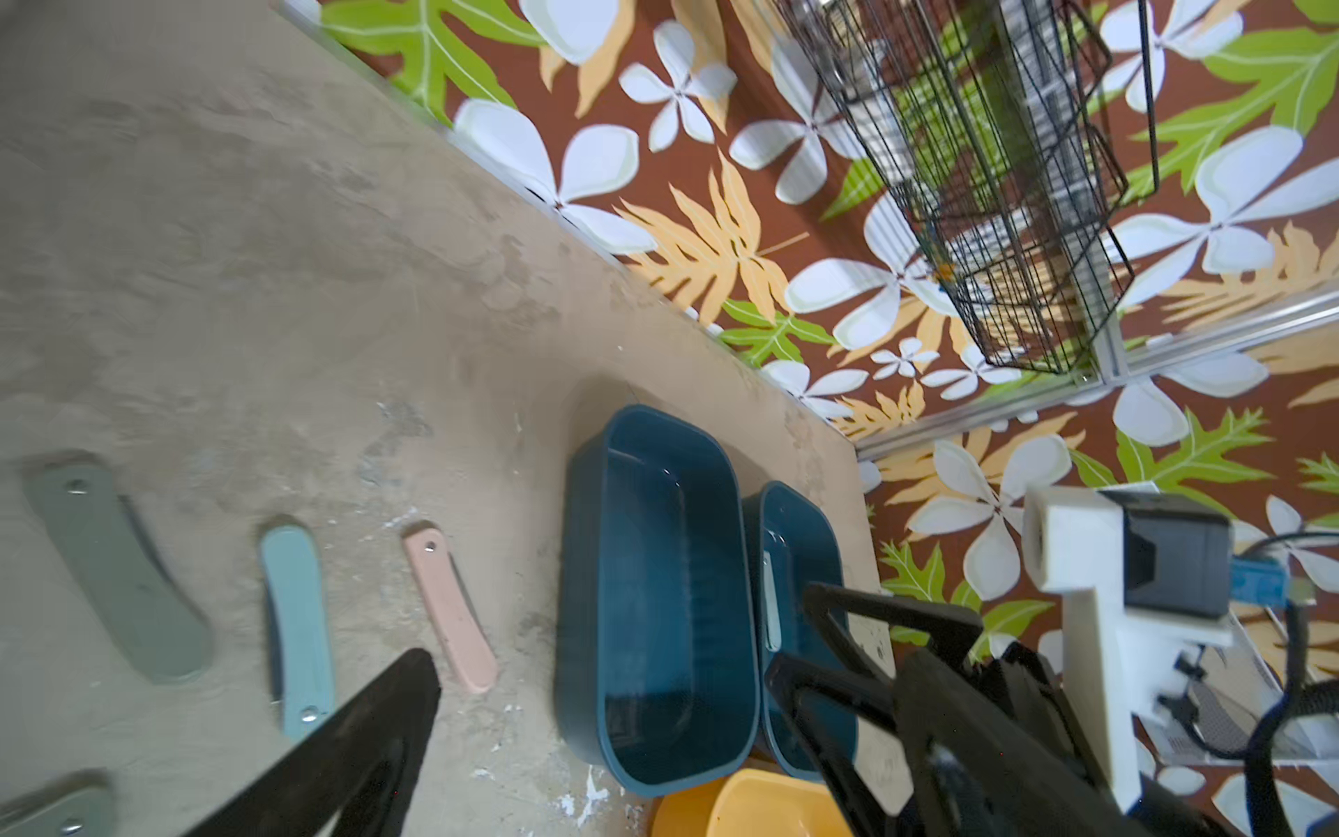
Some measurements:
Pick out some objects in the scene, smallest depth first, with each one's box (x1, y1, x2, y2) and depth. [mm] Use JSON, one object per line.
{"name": "light blue plastic strip", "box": [259, 525, 335, 740], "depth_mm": 239}
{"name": "pink plastic strip", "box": [403, 529, 499, 693], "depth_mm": 285}
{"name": "dark blue plastic bin", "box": [554, 406, 760, 797], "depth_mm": 385}
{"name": "black wire basket", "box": [778, 0, 1133, 372], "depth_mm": 405}

